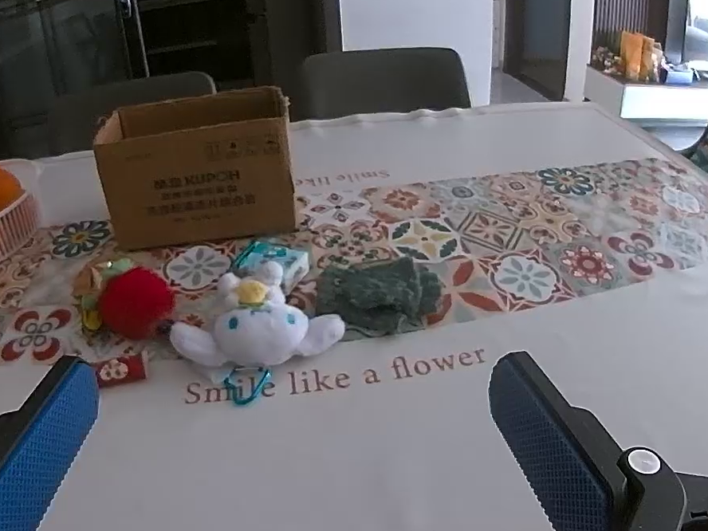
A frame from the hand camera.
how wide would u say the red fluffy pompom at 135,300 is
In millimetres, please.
roughly 65 mm
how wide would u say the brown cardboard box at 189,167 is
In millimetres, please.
roughly 225 mm
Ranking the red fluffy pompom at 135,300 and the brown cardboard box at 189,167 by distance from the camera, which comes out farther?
the brown cardboard box
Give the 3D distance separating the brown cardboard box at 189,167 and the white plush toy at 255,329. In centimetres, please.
roughly 22.8 cm
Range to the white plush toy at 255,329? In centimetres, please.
roughly 41.2 cm
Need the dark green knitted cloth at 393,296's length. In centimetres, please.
roughly 12.7 cm
